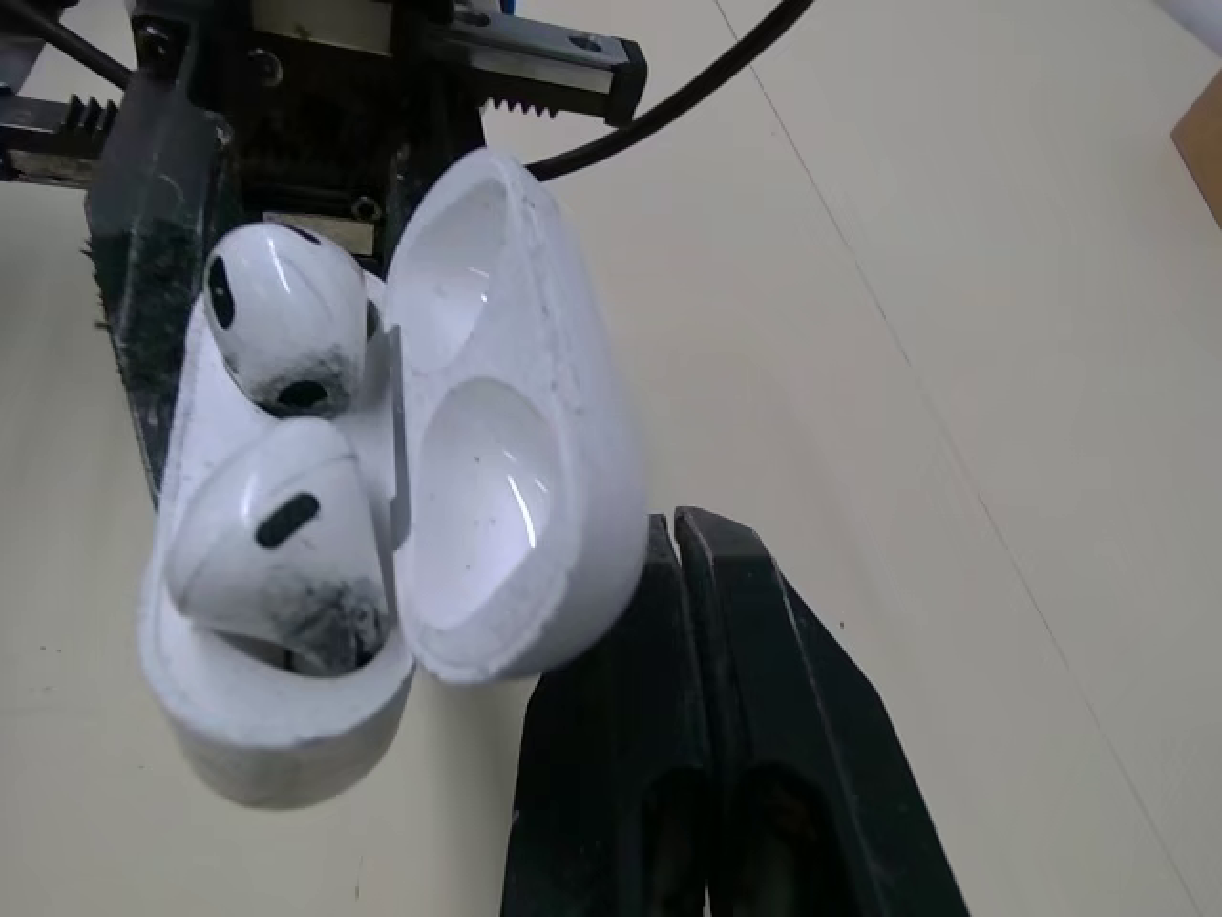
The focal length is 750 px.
- Next: overall length of the lid seen at 508,423. In metres, please.
= 0.044
- Find the depth of the lid seen at 508,423. In metres, please.
= 0.060
